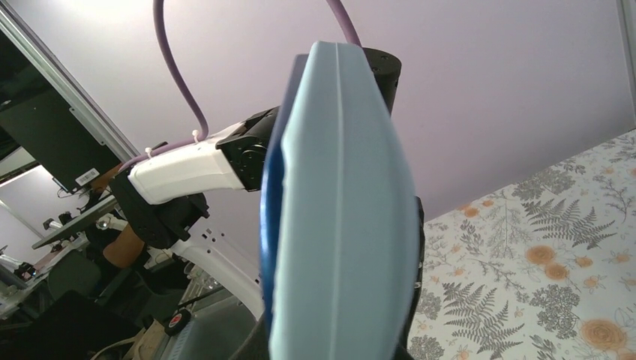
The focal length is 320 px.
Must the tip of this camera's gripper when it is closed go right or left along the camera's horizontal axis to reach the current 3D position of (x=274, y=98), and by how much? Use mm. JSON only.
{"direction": "left", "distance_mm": 95}

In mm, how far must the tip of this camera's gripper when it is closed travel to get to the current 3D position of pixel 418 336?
503

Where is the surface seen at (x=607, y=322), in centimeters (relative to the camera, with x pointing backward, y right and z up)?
(-40.1, 36.1, -17.6)

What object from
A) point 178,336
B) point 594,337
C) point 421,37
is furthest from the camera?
point 178,336

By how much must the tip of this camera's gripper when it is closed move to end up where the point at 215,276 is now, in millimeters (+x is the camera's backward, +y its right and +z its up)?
(-384, -157, -105)

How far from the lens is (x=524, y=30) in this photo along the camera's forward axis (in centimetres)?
60.8

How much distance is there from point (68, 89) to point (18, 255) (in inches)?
135.61

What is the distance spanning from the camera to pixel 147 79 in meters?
0.671

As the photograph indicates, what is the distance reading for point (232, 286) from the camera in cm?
48.1

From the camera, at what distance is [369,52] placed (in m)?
0.244

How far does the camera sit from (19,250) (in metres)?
3.076

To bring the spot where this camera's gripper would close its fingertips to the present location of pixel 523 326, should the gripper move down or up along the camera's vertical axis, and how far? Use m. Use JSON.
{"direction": "down", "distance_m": 0.168}

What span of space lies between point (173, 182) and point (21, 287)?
342.3 cm

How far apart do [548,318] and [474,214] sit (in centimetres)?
26.6

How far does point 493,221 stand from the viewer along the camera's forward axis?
2.077ft

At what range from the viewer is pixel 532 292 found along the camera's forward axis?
1.572 ft

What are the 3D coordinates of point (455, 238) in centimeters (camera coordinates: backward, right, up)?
(-65.1, 27.6, -11.3)

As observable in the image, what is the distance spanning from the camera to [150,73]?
0.664 metres

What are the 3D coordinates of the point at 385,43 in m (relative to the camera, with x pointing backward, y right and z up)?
(-0.626, 0.128, 0.271)

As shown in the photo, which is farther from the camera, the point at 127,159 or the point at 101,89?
the point at 127,159

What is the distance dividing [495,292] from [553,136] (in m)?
0.404

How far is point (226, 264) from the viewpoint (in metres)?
0.473

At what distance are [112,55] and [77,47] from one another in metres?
0.072

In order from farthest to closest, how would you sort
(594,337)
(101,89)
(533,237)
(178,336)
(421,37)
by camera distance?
(178,336) > (101,89) > (421,37) > (533,237) > (594,337)

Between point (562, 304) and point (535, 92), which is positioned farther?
point (535, 92)

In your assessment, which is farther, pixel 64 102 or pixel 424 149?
pixel 64 102

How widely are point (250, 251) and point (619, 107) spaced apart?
904 mm
